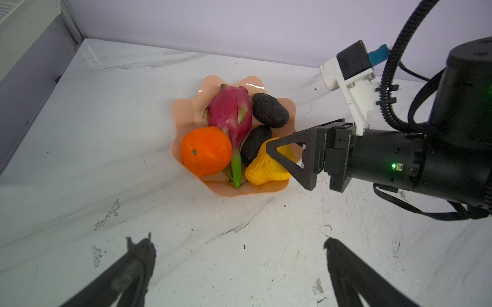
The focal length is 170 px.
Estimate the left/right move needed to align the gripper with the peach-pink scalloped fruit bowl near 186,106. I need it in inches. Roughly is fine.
left: 4 in
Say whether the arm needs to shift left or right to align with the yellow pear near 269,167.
right
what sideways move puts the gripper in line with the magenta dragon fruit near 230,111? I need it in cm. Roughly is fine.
left: 2 cm
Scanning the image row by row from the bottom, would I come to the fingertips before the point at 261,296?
no
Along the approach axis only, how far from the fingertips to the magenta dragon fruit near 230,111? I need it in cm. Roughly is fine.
23 cm
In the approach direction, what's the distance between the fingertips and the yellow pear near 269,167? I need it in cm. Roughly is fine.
14 cm
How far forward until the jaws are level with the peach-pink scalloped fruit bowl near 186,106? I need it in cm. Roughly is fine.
27 cm
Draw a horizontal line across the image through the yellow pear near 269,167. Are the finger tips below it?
yes
